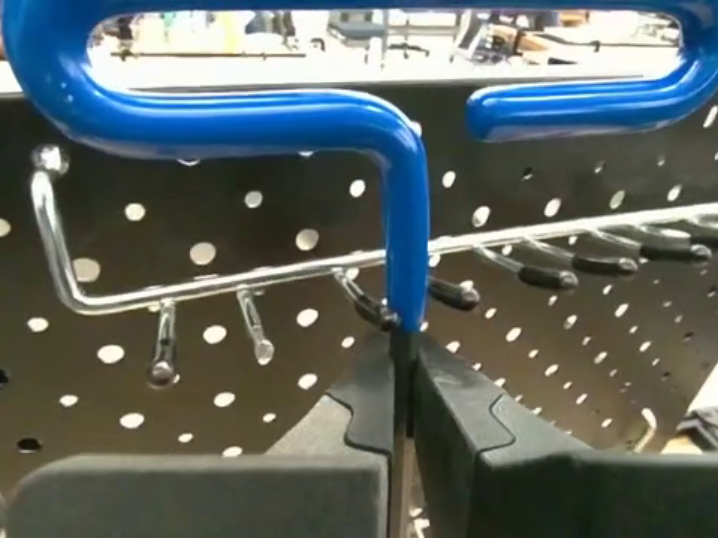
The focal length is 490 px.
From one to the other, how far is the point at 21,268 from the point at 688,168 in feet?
0.616

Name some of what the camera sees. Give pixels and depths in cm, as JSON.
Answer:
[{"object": "blue T-handle key", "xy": [371, 103], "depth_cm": 7.2}, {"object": "chrome hook rail", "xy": [222, 284], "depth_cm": 11.7}]

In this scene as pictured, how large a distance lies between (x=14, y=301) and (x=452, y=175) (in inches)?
4.17

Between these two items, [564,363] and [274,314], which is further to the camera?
[564,363]

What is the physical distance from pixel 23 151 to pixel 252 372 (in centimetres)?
7.9

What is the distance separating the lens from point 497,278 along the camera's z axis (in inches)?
6.17

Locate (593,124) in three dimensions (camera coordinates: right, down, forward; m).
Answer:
(0.042, -0.026, 0.086)

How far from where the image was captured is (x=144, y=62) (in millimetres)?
2381

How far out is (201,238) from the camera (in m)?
0.111

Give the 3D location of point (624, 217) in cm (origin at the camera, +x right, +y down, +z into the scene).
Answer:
(8.6, -1.7, 15.6)

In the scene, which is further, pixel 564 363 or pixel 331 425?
pixel 564 363

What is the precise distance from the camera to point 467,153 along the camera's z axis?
0.124 meters

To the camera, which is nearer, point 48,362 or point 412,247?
point 412,247

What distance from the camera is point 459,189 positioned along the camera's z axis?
130 mm

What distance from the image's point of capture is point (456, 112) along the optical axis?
117 mm

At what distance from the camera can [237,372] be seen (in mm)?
137

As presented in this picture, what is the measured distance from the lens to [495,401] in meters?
0.073

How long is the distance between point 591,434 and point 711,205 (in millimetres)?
126
